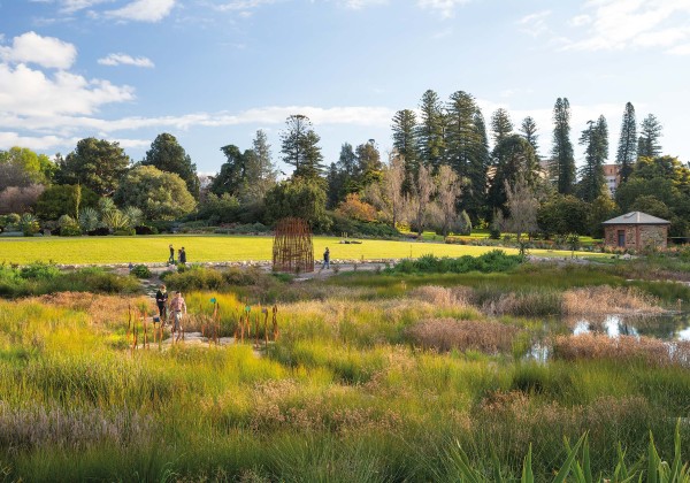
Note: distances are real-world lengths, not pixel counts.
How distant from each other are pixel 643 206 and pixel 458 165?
28.4 metres

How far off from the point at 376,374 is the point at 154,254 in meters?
22.9

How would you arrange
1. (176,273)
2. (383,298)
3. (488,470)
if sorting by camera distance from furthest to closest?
(176,273) → (383,298) → (488,470)

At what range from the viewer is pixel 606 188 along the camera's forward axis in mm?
69188

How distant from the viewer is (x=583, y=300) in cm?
1396

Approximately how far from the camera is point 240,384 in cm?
582

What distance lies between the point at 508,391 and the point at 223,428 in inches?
125

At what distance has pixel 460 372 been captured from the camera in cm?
639

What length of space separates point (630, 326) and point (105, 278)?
1367 cm

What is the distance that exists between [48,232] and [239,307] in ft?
112

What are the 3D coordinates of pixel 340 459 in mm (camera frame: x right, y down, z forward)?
(-25, 1357, 3309)

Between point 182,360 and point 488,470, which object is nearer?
point 488,470

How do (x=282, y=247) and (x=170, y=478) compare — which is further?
(x=282, y=247)

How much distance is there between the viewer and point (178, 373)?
5.98 m

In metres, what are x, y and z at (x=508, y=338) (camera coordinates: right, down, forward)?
(2.85, 1.69, 9.25)

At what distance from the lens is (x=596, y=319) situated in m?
12.6

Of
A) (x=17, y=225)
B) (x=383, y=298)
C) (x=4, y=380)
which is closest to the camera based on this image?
(x=4, y=380)

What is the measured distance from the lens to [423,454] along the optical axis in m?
3.58

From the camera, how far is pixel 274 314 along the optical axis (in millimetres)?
9094

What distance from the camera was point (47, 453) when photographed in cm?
371

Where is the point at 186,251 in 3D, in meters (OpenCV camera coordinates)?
(-8.58, 0.53, 28.81)

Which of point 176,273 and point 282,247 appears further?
point 282,247

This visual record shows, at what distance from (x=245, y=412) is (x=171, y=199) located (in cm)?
5406
